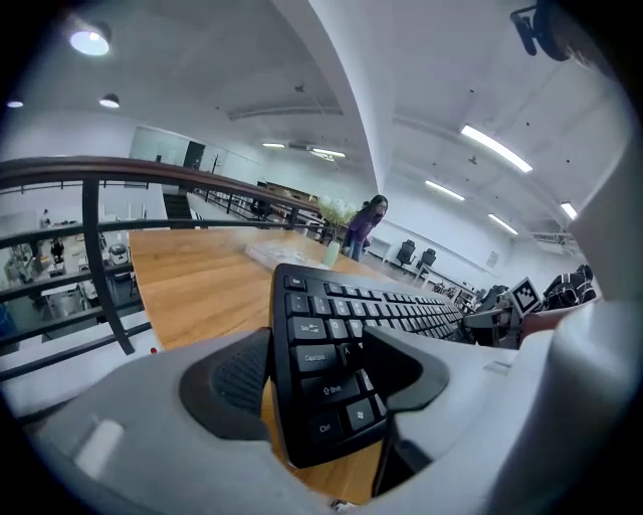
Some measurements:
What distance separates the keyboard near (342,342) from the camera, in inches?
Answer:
Around 3.7 inches.
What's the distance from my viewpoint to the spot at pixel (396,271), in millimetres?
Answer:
Around 4837 millimetres.
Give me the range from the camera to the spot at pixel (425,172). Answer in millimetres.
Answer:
Around 3855 millimetres.
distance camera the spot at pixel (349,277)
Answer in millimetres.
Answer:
Around 128 millimetres.
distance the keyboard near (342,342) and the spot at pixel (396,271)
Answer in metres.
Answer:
Around 5.400 metres.
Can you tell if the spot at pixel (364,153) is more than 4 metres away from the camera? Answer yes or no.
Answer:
No.
